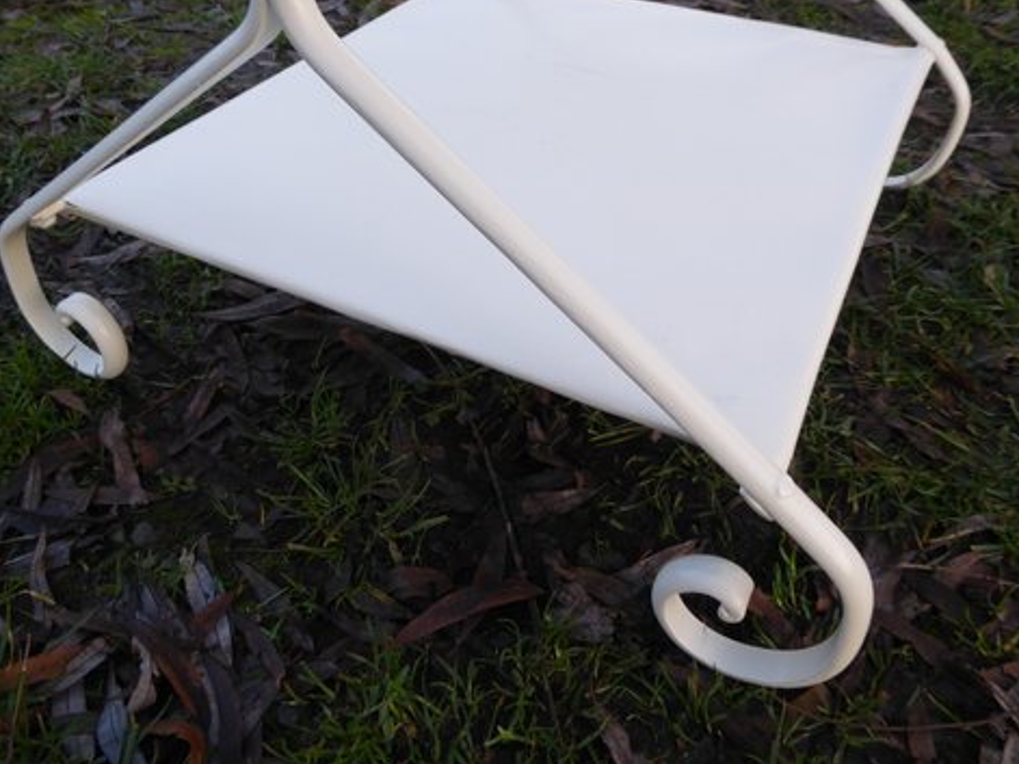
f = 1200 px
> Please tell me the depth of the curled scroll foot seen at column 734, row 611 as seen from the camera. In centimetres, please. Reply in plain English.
The depth of the curled scroll foot seen at column 734, row 611 is 60.5 centimetres.
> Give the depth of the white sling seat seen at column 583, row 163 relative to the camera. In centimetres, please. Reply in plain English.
The estimated depth of the white sling seat seen at column 583, row 163 from the camera is 75.0 centimetres.
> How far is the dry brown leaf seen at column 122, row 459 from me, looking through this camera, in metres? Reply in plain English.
The distance between the lens and the dry brown leaf seen at column 122, row 459 is 0.805 metres.
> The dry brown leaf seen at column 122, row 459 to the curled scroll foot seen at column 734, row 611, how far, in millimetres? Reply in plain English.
Measured point to point, the dry brown leaf seen at column 122, row 459 and the curled scroll foot seen at column 734, row 611 are 421 millimetres apart.
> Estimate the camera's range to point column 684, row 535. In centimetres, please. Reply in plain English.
The depth of point column 684, row 535 is 76.5 centimetres.
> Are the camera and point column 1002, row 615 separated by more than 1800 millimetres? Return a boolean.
False
